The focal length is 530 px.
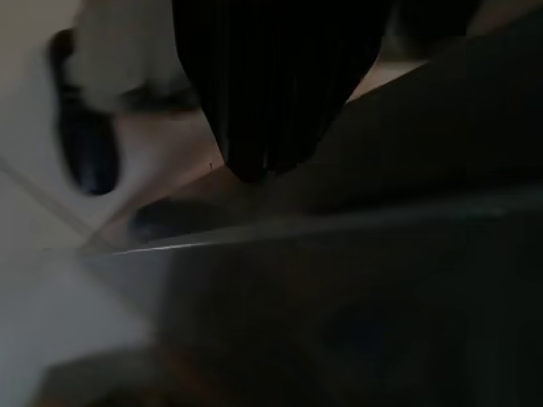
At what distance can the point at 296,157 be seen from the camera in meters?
0.094

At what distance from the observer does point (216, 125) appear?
8.8 cm

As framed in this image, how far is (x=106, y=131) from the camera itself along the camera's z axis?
583 mm

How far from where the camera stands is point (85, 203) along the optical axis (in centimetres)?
58.8

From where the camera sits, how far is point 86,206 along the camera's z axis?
1.930ft

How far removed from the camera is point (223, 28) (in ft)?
0.247

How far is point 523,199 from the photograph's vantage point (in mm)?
90
